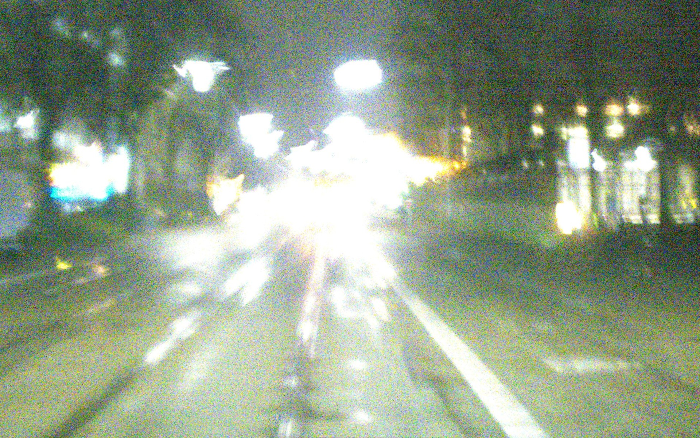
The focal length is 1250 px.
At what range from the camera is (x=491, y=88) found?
182ft

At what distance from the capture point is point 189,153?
2994 inches

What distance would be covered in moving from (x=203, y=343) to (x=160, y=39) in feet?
111

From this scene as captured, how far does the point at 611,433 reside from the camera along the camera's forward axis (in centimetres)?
821

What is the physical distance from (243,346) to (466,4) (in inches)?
1497

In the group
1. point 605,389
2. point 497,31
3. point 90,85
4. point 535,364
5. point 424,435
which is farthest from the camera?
point 497,31

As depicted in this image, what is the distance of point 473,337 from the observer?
14065 mm

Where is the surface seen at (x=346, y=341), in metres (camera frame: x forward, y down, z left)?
(13.77, 1.38, 0.01)

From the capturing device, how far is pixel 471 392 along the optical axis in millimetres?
9791

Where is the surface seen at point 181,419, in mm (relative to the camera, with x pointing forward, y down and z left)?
(8613, 1402, 1148)

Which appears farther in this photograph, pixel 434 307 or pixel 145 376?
pixel 434 307

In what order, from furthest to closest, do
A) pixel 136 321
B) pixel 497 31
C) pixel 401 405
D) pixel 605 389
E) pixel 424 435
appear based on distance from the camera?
pixel 497 31
pixel 136 321
pixel 605 389
pixel 401 405
pixel 424 435

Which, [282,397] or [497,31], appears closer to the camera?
[282,397]

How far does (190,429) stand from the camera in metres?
8.44

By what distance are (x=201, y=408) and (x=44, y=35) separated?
37.6 metres

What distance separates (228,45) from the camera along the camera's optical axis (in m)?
59.4

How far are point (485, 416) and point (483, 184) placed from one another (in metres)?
46.5

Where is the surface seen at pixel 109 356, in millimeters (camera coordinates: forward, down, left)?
(12260, 1386, 2342)

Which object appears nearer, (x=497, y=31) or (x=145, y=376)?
(x=145, y=376)

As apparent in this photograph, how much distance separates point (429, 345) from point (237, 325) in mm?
2756

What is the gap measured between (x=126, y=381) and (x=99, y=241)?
35.7m

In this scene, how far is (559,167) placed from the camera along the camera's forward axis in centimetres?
3928

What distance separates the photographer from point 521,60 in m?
51.5
